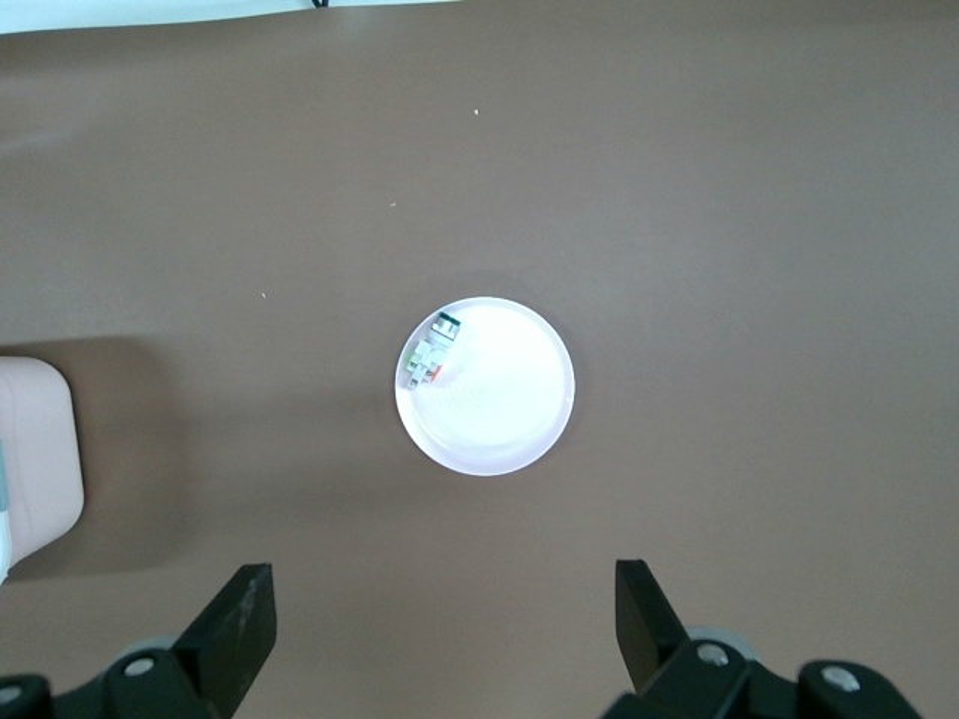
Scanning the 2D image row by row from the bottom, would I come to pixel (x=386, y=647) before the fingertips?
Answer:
Yes
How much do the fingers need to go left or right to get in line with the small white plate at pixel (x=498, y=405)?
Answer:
Right: 31 mm
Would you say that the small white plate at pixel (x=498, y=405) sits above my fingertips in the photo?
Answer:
Yes
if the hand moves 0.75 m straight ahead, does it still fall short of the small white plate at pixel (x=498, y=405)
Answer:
No
